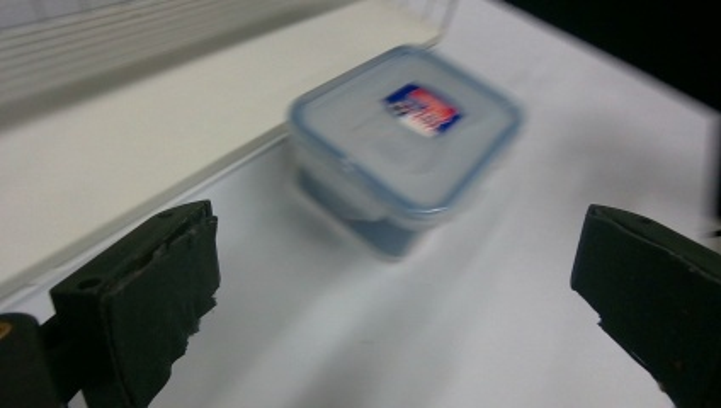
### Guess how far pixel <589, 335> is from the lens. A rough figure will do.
It's 192 millimetres away.

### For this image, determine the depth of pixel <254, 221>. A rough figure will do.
Roughly 191 millimetres from the viewpoint.

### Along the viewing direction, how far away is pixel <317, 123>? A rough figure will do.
It's 173 millimetres away.

